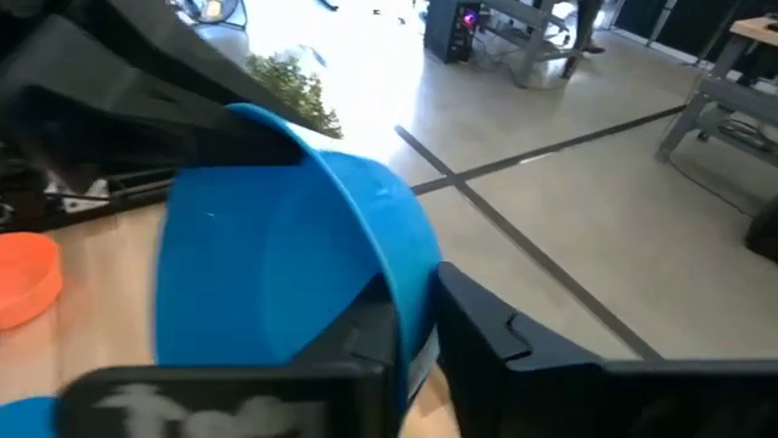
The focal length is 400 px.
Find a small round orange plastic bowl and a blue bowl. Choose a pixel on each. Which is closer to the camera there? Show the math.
Small round orange plastic bowl: at (30, 273), depth ~ 45.0 cm
Blue bowl: at (285, 232), depth ~ 15.5 cm
Compare the depths: 15.5 < 45.0
Answer: blue bowl
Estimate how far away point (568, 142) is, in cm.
252.2
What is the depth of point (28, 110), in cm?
11.0
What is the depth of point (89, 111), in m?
0.110
